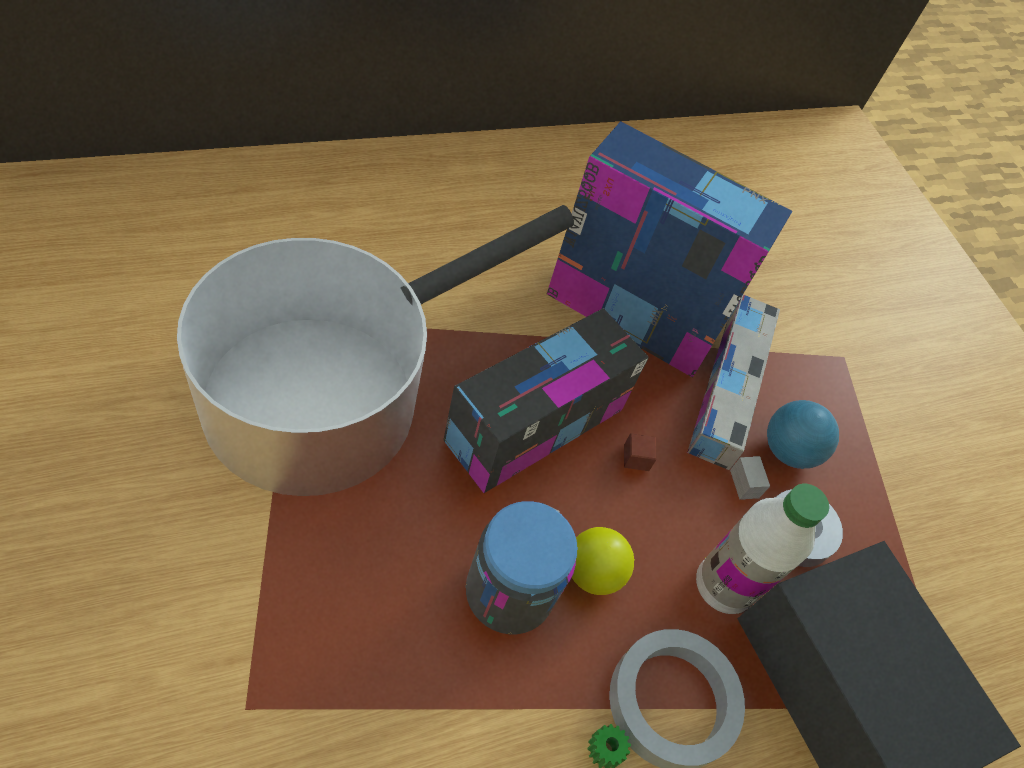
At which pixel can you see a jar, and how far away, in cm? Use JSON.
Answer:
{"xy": [521, 567], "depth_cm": 63.4}

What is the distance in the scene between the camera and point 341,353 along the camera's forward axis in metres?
0.83

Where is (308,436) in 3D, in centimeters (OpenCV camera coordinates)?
(-15.7, 4.0, 66.1)

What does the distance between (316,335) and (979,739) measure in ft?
2.15

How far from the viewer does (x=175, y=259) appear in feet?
2.85

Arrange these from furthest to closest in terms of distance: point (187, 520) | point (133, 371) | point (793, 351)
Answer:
1. point (793, 351)
2. point (133, 371)
3. point (187, 520)

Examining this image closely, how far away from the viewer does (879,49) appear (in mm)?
1135

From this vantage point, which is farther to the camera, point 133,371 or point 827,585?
point 133,371

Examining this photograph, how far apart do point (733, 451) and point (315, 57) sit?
1.933ft

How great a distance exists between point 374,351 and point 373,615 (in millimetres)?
262

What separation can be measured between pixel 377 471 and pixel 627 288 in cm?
30.4

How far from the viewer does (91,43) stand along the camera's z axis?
2.695ft

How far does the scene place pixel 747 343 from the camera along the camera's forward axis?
2.890 ft

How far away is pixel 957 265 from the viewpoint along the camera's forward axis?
1.06 metres

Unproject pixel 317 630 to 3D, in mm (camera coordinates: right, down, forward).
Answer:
(-156, 197, 688)

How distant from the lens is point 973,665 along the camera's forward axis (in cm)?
76.7

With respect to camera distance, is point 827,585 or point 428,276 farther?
point 428,276

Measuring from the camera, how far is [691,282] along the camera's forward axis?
80.5 centimetres

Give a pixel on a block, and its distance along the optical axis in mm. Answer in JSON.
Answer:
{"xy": [639, 452], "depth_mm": 803}
